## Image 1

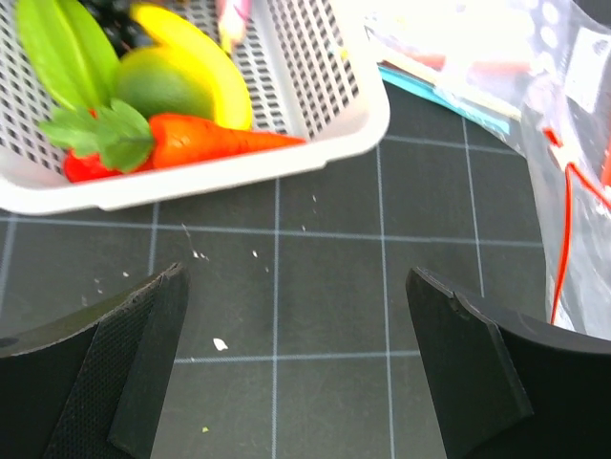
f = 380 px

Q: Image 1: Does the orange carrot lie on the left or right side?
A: Left.
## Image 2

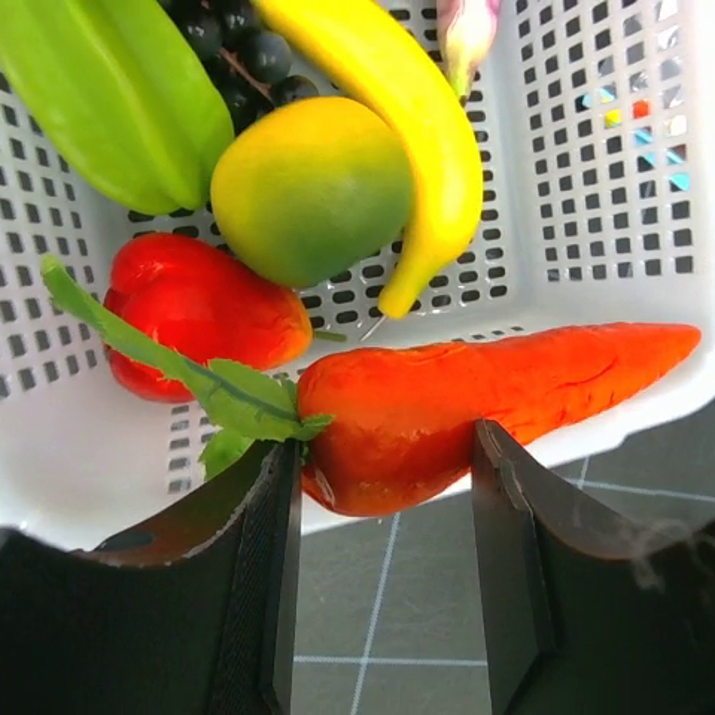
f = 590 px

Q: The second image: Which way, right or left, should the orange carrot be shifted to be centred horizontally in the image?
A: Left.
